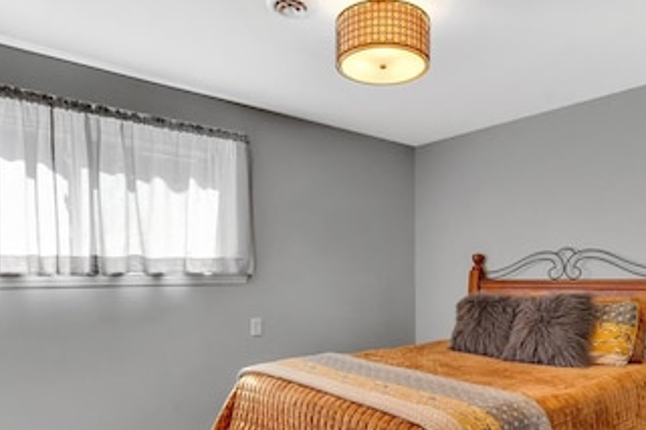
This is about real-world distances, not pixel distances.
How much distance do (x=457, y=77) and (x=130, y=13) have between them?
65.6 inches

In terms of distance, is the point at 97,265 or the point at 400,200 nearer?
the point at 97,265

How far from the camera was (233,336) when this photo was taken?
3.36 metres

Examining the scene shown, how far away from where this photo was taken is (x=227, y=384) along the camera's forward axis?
3287mm

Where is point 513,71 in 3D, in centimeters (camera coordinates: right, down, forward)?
(106, -77, 290)

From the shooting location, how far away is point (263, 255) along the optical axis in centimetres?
355

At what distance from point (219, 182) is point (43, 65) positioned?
3.42 feet

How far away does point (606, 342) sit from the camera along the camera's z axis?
2.57 meters

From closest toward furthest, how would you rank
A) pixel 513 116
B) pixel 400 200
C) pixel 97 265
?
1. pixel 97 265
2. pixel 513 116
3. pixel 400 200

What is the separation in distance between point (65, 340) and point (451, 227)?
279 cm

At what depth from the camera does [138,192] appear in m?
3.07

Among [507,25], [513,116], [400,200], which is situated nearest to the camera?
[507,25]

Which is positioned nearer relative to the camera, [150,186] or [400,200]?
[150,186]

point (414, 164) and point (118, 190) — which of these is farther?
point (414, 164)

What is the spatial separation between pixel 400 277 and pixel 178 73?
2302 millimetres

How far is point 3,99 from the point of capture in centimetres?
276

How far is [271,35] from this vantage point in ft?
8.42

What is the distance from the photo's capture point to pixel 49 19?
252cm

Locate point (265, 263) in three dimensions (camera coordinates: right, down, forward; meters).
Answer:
(-0.37, 0.35, 3.56)

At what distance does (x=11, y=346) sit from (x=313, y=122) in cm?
231

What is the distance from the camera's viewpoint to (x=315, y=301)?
12.4 ft

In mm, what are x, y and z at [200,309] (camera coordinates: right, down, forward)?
(-732, 601, 3250)

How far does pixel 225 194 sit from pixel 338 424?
193 centimetres
